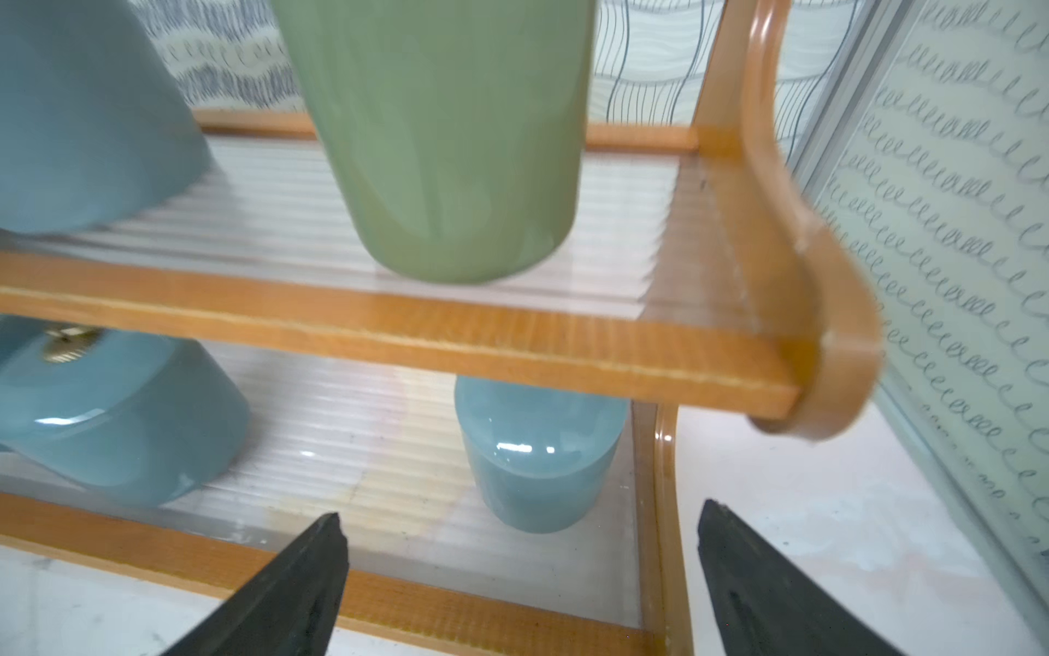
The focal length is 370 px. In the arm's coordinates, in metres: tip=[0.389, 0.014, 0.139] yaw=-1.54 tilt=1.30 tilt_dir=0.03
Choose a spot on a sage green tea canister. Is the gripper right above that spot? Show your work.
Sage green tea canister: pixel (446, 87)
Where the gripper would land: (523, 622)
Offset right in the picture ~ -0.014 m
Offset up in the picture ~ 0.043 m
Picture right, in the arm's axes = (cos(yaw), sin(yaw)) = (cos(-1.54), sin(-1.54)) = (0.031, -1.000)
Picture up, in the arm's axes = (-sin(yaw), cos(yaw)) = (1.000, 0.031)
Move = offset right * picture right + offset up * picture up = -0.014 * (0.031, -1.000) + 0.043 * (1.000, 0.031) = (0.043, 0.015) m
Target = tip + move = (0.389, 0.014) + (0.043, 0.015) = (0.432, 0.029) m
Length of the move = sqrt(0.043**2 + 0.015**2) = 0.046 m
Lined up (within 0.02 m)? 0.046 >= 0.02, so no
